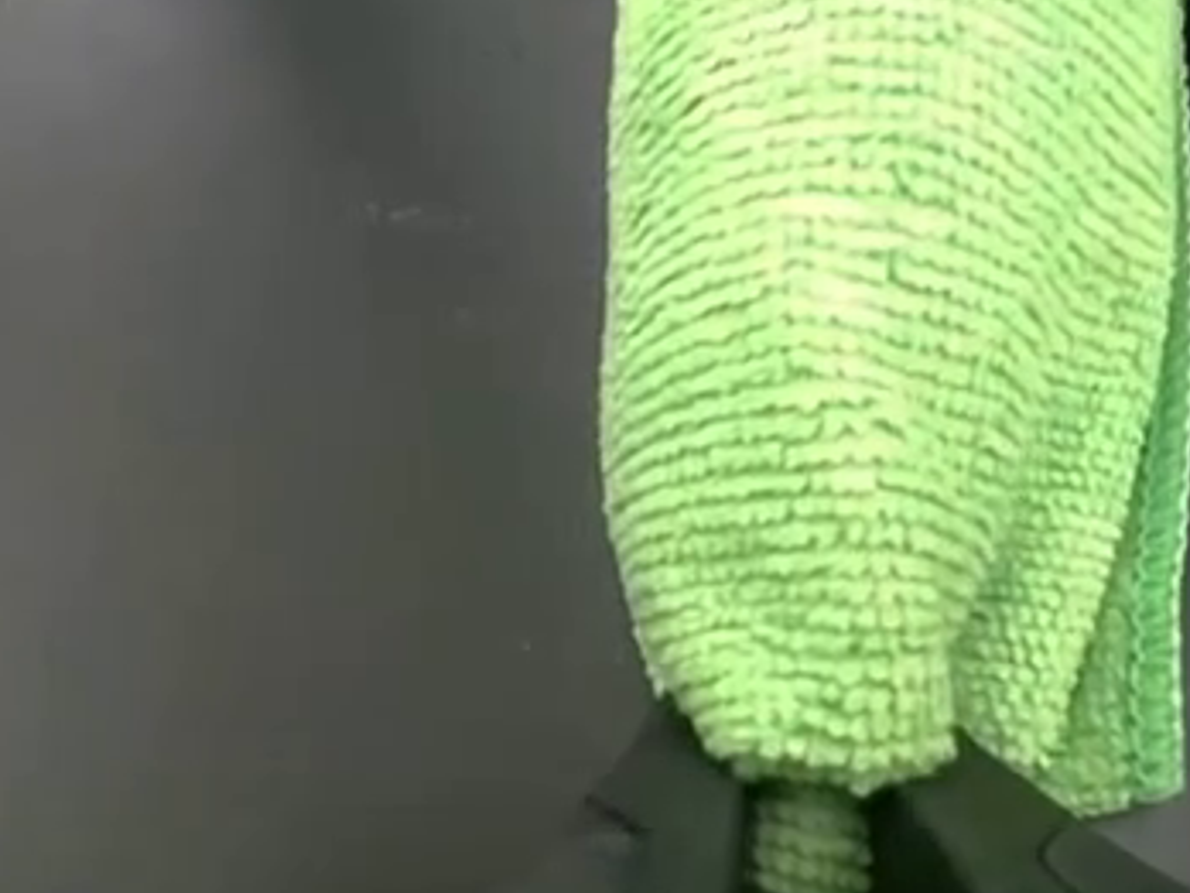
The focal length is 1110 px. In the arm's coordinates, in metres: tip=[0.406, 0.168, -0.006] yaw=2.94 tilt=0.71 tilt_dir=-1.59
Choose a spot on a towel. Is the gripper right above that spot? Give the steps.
Towel: at (918, 343)
Spot straight below the gripper: (808, 706)
Error right in the image ≈ 0.011 m
Error up in the image ≈ 0.025 m
Image right, in the arm's axes = (cos(yaw), sin(yaw)) = (cos(2.94), sin(2.94)) = (-0.980, 0.200)
Image up, in the arm's axes = (-sin(yaw), cos(yaw)) = (-0.200, -0.980)
Move = error right · image right + error up · image up = 0.011 · (-0.980, 0.200) + 0.025 · (-0.200, -0.980) = (-0.016, -0.022) m
Goal = tip + move = (0.406, 0.168) + (-0.016, -0.022) = (0.390, 0.146) m
Distance to move = √((-0.016)² + (-0.022)²) = 0.027 m
Lined up (within 0.02 m)? 0.027 ≥ 0.02, so no
